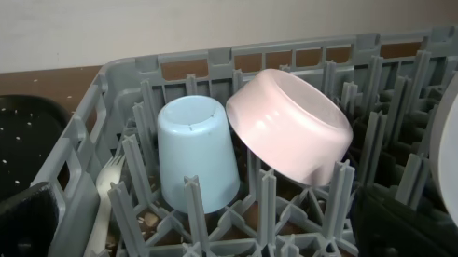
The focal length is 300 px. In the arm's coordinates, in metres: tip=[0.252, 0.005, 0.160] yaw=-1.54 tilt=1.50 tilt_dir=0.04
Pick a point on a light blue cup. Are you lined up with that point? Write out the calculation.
Light blue cup: pixel (197, 154)
Where the gripper would land if it went straight down: below the image
Error right in the image ≈ -0.011 m
Error up in the image ≈ 0.120 m
Image right, in the arm's axes = (cos(yaw), sin(yaw)) = (cos(-1.54), sin(-1.54)) = (0.031, -1.000)
Image up, in the arm's axes = (-sin(yaw), cos(yaw)) = (1.000, 0.031)
Move = error right × image right + error up × image up = -0.011 × (0.031, -1.000) + 0.120 × (1.000, 0.031) = (0.120, 0.015) m
Target = tip + move = (0.252, 0.005) + (0.120, 0.015) = (0.372, 0.020) m
Length of the move = √(0.120² + 0.015²) = 0.121 m
Lined up (within 0.02 m)? 0.121 ≥ 0.02, so no
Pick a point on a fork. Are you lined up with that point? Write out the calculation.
Fork: pixel (110, 173)
Where the gripper would land if it went straight down: below the image
Error right in the image ≈ -0.110 m
Error up in the image ≈ 0.169 m
Image right, in the arm's axes = (cos(yaw), sin(yaw)) = (cos(-1.54), sin(-1.54)) = (0.031, -1.000)
Image up, in the arm's axes = (-sin(yaw), cos(yaw)) = (1.000, 0.031)
Move = error right × image right + error up × image up = -0.110 × (0.031, -1.000) + 0.169 × (1.000, 0.031) = (0.166, 0.115) m
Target = tip + move = (0.252, 0.005) + (0.166, 0.115) = (0.418, 0.120) m
Length of the move = √(0.166² + 0.115²) = 0.202 m
Lined up (within 0.02 m)? 0.202 ≥ 0.02, so no
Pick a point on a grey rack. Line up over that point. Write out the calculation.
Grey rack: pixel (383, 74)
Where the gripper would land if it went straight down: below the image
Error right in the image ≈ 0.236 m
Error up in the image ≈ 0.304 m
Image right, in the arm's axes = (cos(yaw), sin(yaw)) = (cos(-1.54), sin(-1.54)) = (0.031, -1.000)
Image up, in the arm's axes = (-sin(yaw), cos(yaw)) = (1.000, 0.031)
Move = error right × image right + error up × image up = 0.236 × (0.031, -1.000) + 0.304 × (1.000, 0.031) = (0.311, -0.227) m
Target = tip + move = (0.252, 0.005) + (0.311, -0.227) = (0.563, -0.222) m
Length of the move = √(0.311² + (-0.227)²) = 0.385 m
Lined up already (within 0.02 m)? 0.385 ≥ 0.02, so no
